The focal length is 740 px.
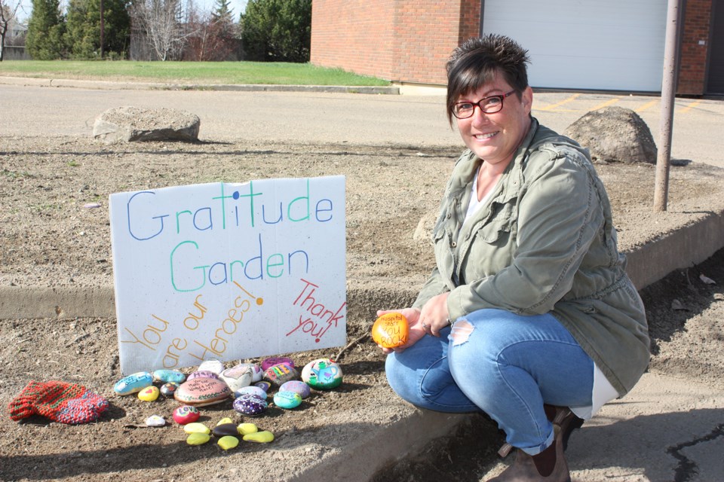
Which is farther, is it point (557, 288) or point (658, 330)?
point (658, 330)

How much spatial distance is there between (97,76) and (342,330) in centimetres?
1782

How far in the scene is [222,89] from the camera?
1709 centimetres

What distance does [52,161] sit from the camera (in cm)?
651

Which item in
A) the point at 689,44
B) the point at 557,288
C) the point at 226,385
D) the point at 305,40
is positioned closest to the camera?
the point at 557,288

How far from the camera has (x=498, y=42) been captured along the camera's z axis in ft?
8.09

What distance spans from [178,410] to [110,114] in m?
5.87

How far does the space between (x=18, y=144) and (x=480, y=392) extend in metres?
6.45

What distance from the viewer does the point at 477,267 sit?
8.30 ft

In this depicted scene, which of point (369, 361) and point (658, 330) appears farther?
point (658, 330)

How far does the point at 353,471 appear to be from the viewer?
2430 millimetres

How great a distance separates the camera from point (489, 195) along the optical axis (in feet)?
8.30

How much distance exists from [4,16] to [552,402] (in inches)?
1707

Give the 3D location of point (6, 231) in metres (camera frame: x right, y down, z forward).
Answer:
(-2.12, -0.06, 4.41)

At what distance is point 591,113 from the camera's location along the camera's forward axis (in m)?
8.08

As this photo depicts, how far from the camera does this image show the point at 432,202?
5621mm

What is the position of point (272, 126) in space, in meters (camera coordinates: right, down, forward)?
(-1.29, -1.67, 10.74)

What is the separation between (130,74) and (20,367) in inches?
722

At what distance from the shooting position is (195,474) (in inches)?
87.9

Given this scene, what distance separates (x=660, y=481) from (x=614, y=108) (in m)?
5.99

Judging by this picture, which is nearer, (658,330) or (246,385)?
(246,385)

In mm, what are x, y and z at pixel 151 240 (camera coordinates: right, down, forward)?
(-794, -1, 2803)

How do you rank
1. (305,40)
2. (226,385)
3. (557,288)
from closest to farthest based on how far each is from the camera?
(557,288), (226,385), (305,40)
